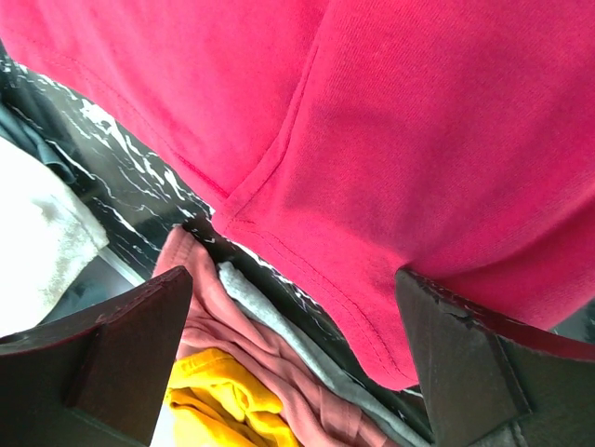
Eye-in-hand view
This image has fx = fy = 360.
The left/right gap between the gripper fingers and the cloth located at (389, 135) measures 0.03 m right.
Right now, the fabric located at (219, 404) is 0.14 m from the gripper tips.
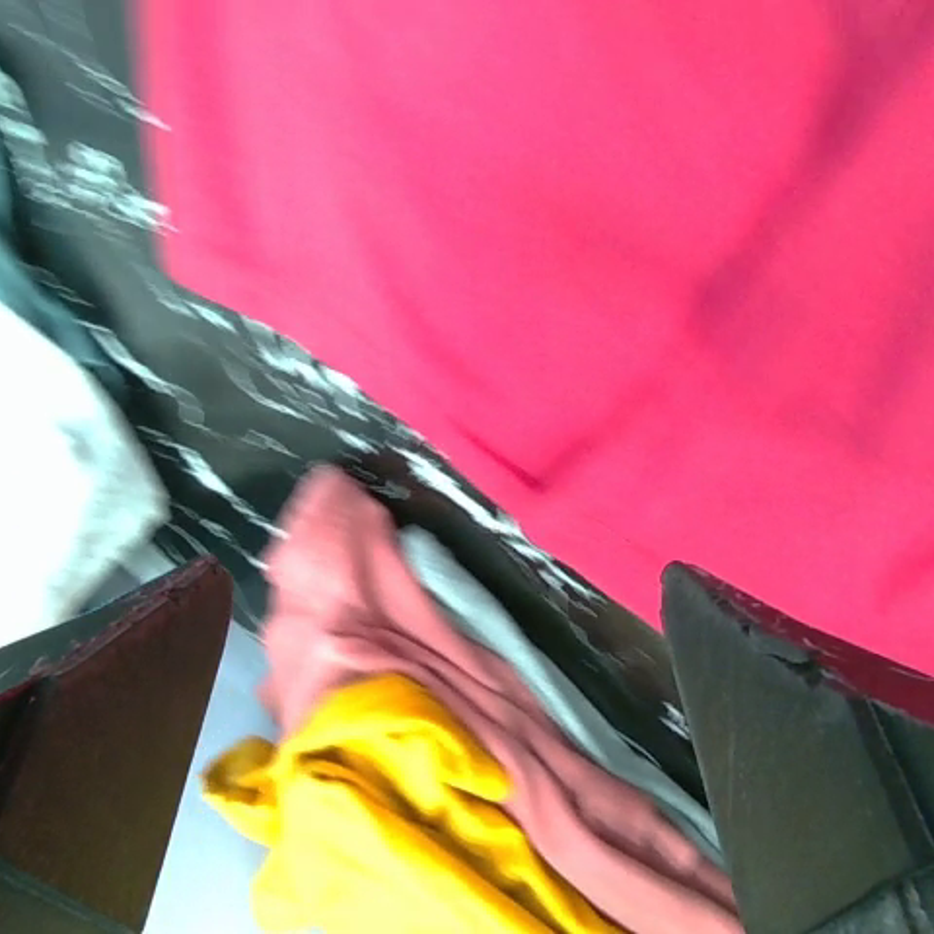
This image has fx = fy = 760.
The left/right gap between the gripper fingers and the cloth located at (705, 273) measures 0.06 m right.
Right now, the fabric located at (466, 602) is 0.13 m from the gripper tips.
